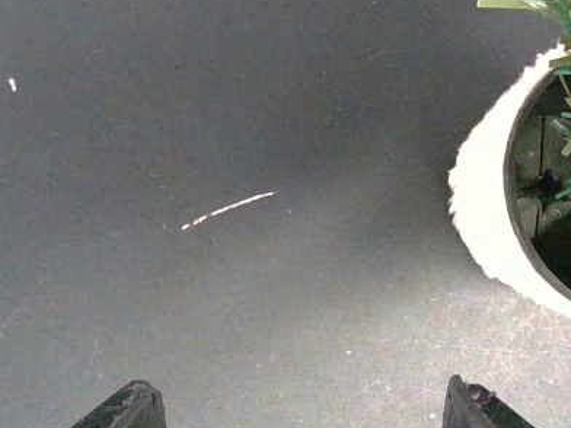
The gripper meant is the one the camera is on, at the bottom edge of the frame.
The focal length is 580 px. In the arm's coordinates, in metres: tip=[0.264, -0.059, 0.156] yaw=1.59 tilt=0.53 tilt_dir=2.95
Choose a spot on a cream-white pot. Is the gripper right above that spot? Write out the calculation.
Cream-white pot: pixel (488, 194)
Going straight down, the gripper lands at: (268, 318)
Error right in the image ≈ 0.074 m
Error up in the image ≈ 0.049 m
Image right, in the arm's axes = (cos(yaw), sin(yaw)) = (cos(1.59), sin(1.59)) = (-0.019, 1.000)
Image up, in the arm's axes = (-sin(yaw), cos(yaw)) = (-1.000, -0.019)
Move = error right × image right + error up × image up = 0.074 × (-0.019, 1.000) + 0.049 × (-1.000, -0.019) = (-0.050, 0.073) m
Goal = tip + move = (0.264, -0.059) + (-0.050, 0.073) = (0.214, 0.014) m
Distance to move = √((-0.050)² + 0.073²) = 0.088 m
Lined up (within 0.02 m)? 0.088 ≥ 0.02, so no
